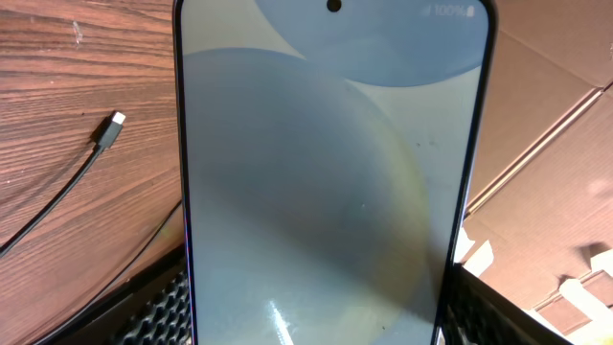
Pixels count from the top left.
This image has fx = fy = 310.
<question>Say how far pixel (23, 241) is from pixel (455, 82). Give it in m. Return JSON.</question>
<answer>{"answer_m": 0.305}</answer>
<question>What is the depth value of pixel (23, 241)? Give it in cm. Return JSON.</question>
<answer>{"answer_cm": 23.3}</answer>
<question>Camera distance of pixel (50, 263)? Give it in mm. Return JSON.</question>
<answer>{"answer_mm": 274}</answer>
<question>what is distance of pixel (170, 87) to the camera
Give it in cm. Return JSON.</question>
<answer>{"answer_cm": 25.8}</answer>
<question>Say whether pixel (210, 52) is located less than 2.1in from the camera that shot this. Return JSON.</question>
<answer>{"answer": false}</answer>
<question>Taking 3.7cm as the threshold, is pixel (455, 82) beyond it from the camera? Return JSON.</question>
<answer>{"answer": true}</answer>
